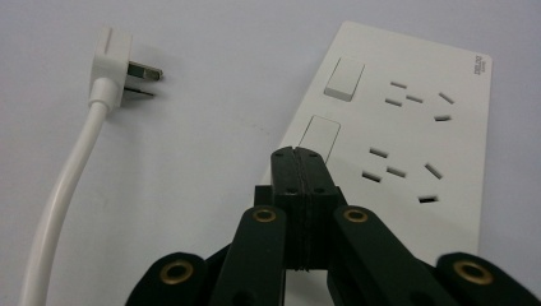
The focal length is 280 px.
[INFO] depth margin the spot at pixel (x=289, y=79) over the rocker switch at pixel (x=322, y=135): 0.051 metres
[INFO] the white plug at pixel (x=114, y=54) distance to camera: 0.143 metres
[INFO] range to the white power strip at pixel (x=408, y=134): 0.126 metres
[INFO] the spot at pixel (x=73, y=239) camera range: 0.128 metres
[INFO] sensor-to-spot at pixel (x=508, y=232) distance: 0.127 metres
